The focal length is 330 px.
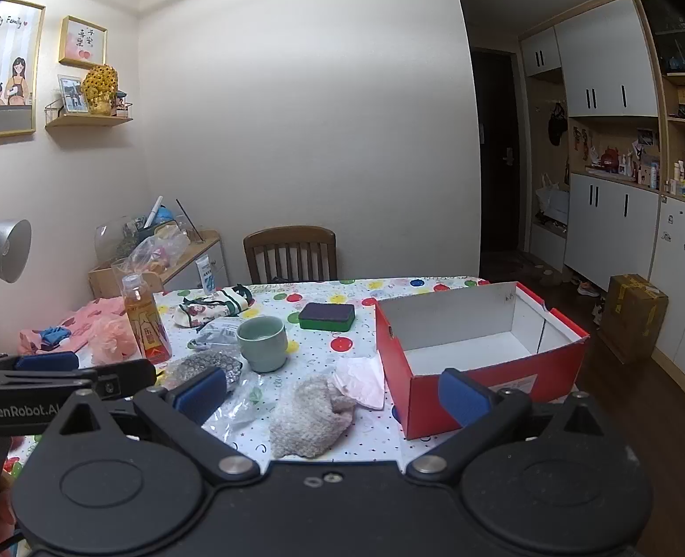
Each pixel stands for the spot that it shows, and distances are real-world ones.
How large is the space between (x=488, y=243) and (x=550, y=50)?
1.964m

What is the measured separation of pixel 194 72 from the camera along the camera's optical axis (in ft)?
3.929

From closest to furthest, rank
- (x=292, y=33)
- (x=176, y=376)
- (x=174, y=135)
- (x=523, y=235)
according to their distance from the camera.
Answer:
(x=176, y=376), (x=292, y=33), (x=174, y=135), (x=523, y=235)

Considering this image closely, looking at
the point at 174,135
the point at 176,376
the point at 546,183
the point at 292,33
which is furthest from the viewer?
the point at 546,183

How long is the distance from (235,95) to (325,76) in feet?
1.333

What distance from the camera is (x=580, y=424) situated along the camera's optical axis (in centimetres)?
7.2

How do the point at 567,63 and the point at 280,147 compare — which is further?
the point at 567,63

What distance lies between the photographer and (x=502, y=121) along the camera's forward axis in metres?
2.585

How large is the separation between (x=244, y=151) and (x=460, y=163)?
3.167ft

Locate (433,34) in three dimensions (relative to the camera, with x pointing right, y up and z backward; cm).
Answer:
(41.4, 110.2, -113.2)

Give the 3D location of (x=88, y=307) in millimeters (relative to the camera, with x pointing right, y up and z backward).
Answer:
(-803, -81, -809)

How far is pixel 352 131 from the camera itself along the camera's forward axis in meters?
1.319

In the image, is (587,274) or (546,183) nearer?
(587,274)

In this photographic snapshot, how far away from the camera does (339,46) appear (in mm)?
1175

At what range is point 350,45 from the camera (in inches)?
46.21

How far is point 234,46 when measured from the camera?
1163 millimetres

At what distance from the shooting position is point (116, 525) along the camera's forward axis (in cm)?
3.3

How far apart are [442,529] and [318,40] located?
1570 millimetres

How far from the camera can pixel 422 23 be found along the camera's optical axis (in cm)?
111.5

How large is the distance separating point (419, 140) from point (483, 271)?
167.6 centimetres

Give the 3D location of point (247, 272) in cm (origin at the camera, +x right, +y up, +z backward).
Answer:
(-45.8, 3.3, -154.5)

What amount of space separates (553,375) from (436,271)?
1.207 m
